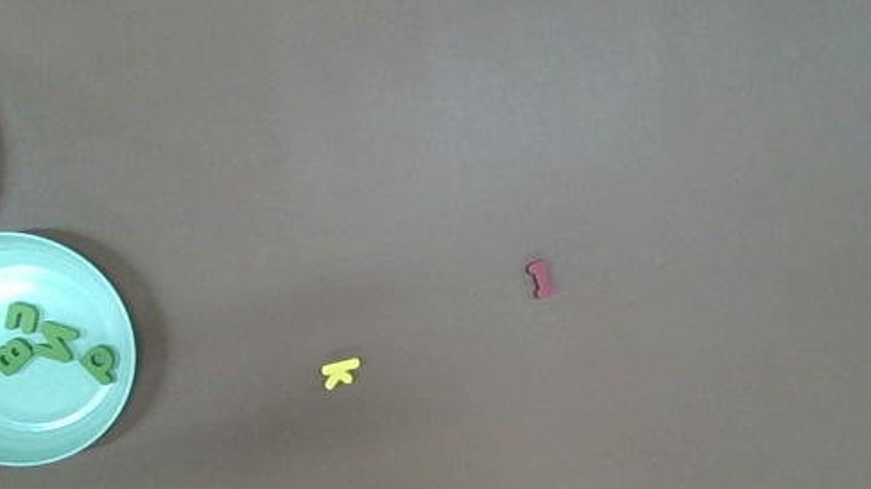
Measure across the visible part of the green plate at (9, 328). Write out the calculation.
Physical span ≈ 19.8 cm
Opposite edges: (12, 233), (12, 464)
Apparent span = 464 - 233 = 231 px
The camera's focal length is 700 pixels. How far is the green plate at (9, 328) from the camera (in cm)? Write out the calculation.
Depth = focal length × physical span / apparent span = 700 × 19.8 / 231 = 60.0 cm
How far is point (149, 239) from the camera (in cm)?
59.2
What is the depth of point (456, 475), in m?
0.637
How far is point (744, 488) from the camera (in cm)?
65.7
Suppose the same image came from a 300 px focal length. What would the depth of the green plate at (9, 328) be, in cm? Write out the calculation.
Depth = focal length × physical span / apparent span = 300 × 19.8 / 231 = 25.7 cm
